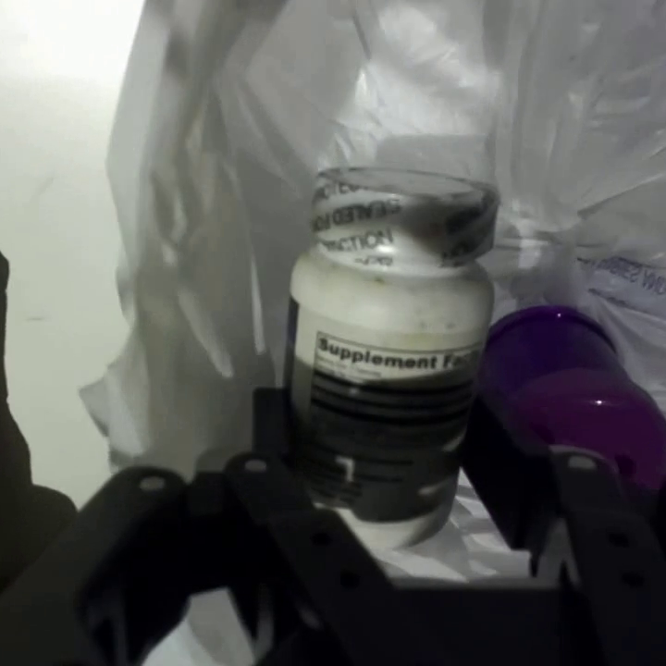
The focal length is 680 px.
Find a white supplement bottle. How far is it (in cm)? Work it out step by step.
Location: (390, 309)
Opposite edges: (288, 335), (481, 356)
Apparent span = sqrt((481 - 288)**2 + (356 - 335)**2) = 194 px
Actual span ~ 4.3 cm
Depth = focal length * actual span / apparent span = 680 * 4.3 / 194 = 15.1 cm
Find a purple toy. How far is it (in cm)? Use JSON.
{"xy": [575, 397], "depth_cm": 17.5}
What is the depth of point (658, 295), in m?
0.210
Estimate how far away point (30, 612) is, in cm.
8.8
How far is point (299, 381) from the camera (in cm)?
15.7
